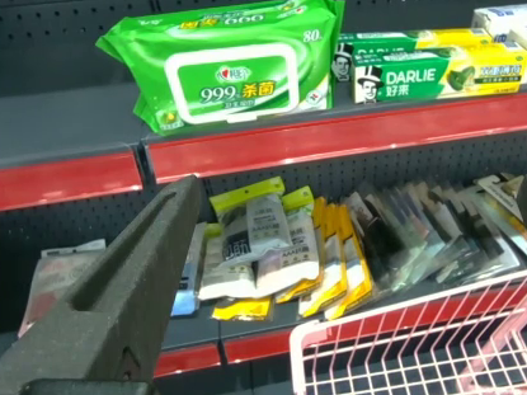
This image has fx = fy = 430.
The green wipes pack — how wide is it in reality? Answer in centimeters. The estimated width of the green wipes pack is 10.5 centimeters.
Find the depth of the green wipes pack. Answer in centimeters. The distance from the camera to the green wipes pack is 37.7 centimeters.
